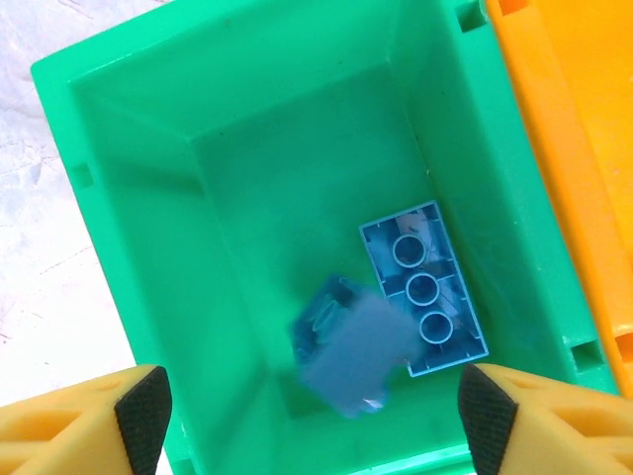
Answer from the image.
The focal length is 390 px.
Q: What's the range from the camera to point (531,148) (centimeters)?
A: 9.4 centimeters
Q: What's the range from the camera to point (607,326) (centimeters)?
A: 9.3 centimeters
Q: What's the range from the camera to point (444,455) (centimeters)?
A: 13.5 centimeters
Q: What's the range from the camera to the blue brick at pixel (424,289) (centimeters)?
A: 15.4 centimeters
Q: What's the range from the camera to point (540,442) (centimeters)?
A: 6.3 centimeters
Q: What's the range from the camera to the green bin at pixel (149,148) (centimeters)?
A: 14.1 centimeters
